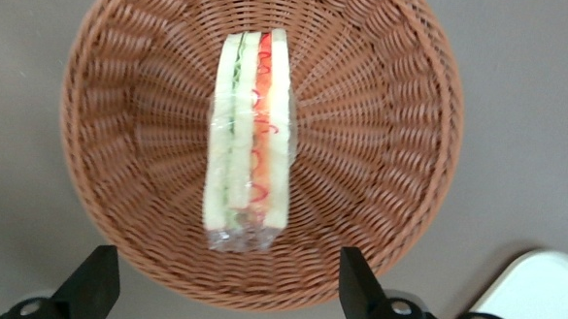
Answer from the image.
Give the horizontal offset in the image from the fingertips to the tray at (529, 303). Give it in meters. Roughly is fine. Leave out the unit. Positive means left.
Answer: -0.27
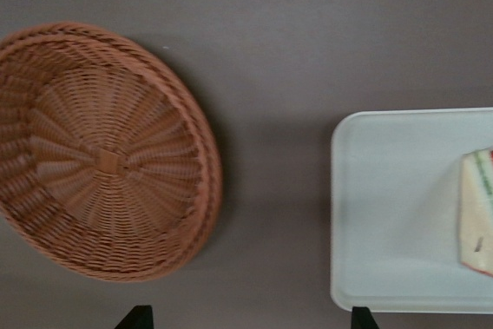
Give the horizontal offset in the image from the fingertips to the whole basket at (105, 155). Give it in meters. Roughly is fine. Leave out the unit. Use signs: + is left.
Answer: +0.20
